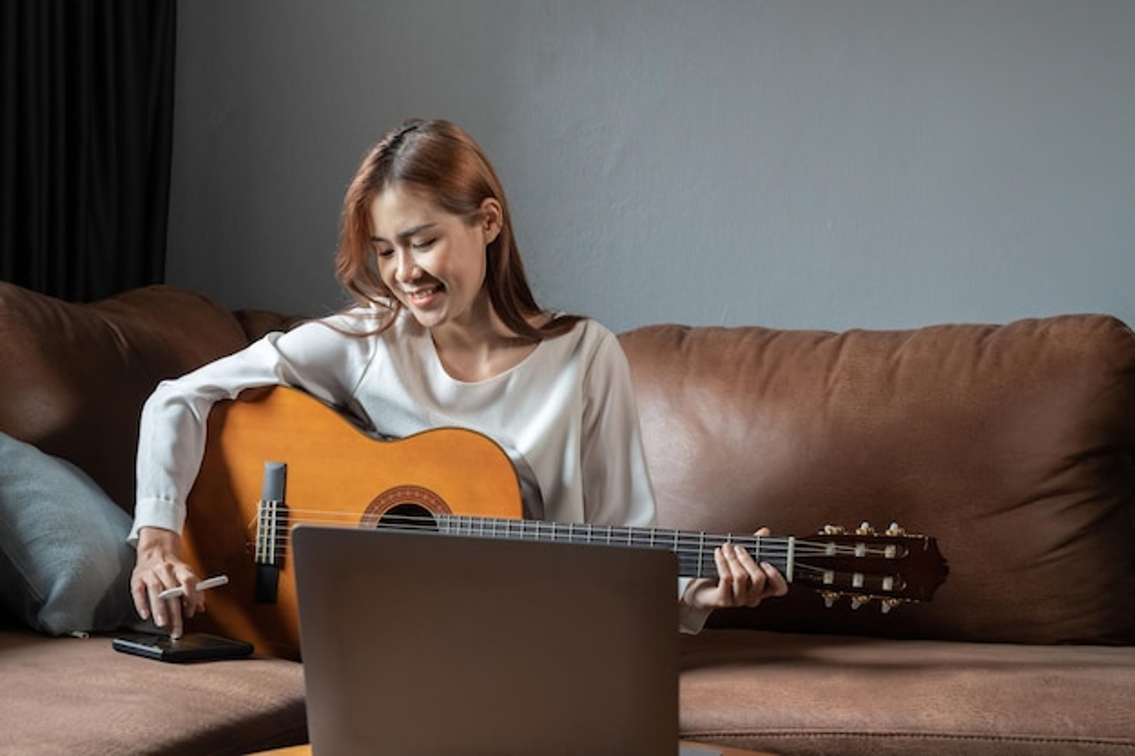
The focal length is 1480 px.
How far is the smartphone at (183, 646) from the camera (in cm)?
182.6
